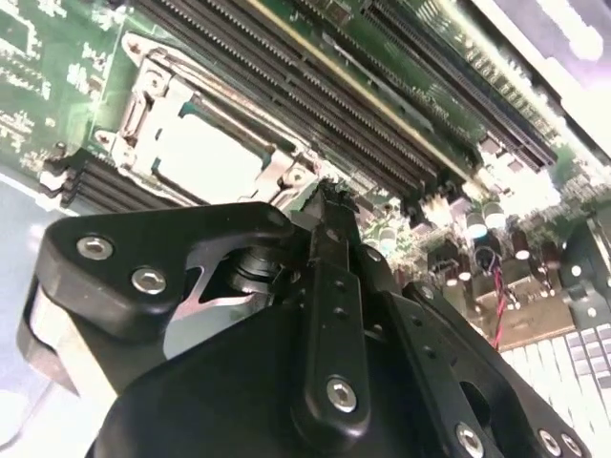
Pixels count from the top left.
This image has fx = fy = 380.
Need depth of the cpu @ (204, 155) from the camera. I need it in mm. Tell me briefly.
Roughly 166 millimetres from the viewpoint.
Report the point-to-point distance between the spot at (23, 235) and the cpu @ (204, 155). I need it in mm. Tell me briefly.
roughly 117 millimetres
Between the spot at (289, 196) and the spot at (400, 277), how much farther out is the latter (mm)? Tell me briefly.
I'd say 36 millimetres.
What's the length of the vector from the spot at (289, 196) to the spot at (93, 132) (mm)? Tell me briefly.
Straight line: 99 millimetres.
